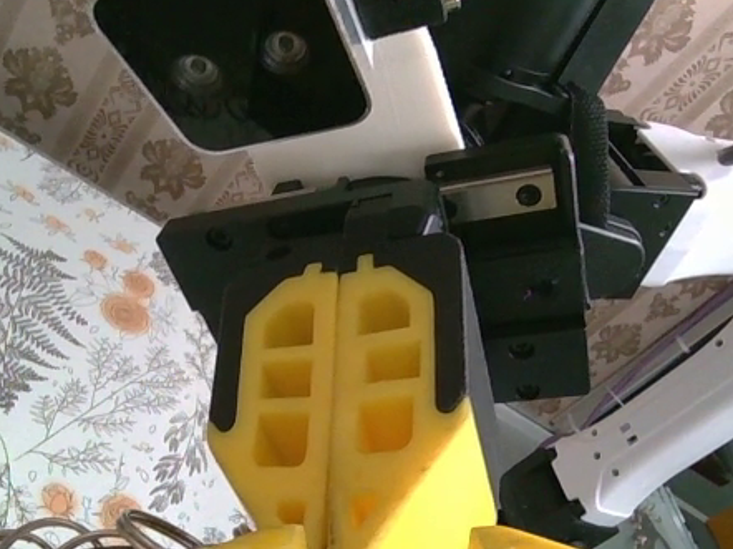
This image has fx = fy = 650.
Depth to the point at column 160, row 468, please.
43.4 cm
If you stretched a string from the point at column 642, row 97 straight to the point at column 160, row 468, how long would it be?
56.1 cm
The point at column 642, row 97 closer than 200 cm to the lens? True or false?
True
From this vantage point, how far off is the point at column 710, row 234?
27.4 cm
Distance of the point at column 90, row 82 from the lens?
62.8 cm
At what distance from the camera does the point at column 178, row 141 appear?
66.2 cm
